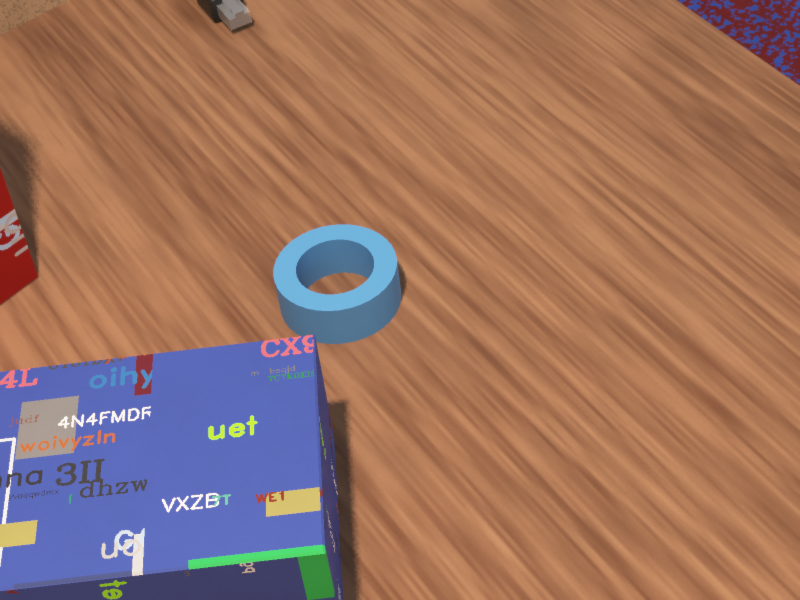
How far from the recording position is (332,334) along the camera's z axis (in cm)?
65.7

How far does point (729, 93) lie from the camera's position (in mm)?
749

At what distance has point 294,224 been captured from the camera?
0.714 meters

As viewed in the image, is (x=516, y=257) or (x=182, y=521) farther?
(x=516, y=257)

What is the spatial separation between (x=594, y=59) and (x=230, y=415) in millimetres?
303

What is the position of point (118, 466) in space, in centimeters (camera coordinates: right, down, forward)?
(-9.4, 5.6, 55.0)

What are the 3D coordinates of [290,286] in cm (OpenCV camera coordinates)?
(-4.4, -0.5, 65.9)

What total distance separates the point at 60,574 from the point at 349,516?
11.9 cm

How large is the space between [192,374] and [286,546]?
0.280 ft

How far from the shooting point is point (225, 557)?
51.9cm

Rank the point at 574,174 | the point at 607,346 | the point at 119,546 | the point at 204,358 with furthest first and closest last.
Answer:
1. the point at 574,174
2. the point at 607,346
3. the point at 204,358
4. the point at 119,546

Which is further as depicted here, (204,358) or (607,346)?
(607,346)

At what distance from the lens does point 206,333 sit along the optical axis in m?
0.672

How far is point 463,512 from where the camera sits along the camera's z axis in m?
0.595

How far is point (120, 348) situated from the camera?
0.671m

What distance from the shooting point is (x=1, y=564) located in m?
0.526

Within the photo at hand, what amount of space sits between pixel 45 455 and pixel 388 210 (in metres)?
0.216

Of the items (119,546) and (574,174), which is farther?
(574,174)

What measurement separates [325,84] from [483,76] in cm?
7.5

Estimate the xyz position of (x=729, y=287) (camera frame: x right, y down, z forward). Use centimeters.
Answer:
(13.3, -0.5, 66.2)

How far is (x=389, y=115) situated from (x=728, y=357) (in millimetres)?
211

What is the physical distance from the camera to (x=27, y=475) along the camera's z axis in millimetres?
551

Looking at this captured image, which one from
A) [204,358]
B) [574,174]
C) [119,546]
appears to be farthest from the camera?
[574,174]
